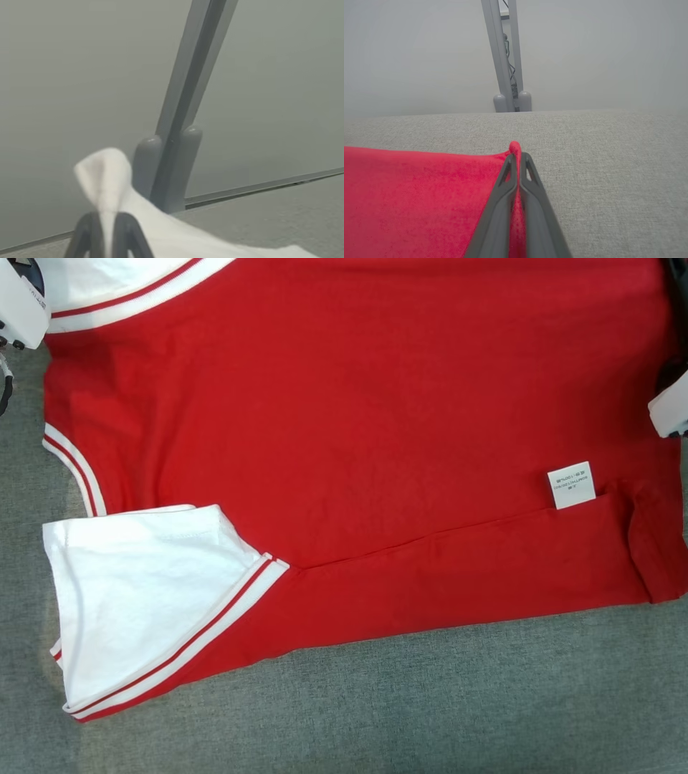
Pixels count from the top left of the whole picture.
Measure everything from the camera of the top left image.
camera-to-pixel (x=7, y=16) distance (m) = 0.378
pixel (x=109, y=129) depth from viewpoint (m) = 0.526
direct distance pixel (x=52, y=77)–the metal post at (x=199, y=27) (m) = 0.194
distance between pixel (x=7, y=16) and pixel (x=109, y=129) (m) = 0.195
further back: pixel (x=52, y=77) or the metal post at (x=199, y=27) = metal post at (x=199, y=27)
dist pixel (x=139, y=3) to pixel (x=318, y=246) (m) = 0.303
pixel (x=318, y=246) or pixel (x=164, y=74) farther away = pixel (x=164, y=74)
